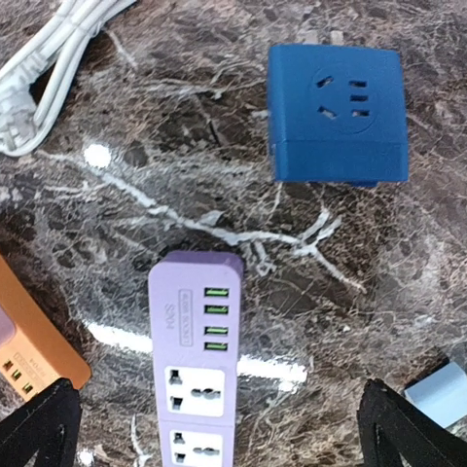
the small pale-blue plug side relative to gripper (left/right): Right
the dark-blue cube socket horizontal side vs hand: Right
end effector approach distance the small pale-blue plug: 5 centimetres
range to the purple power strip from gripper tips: 9 centimetres
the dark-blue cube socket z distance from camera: 12 centimetres
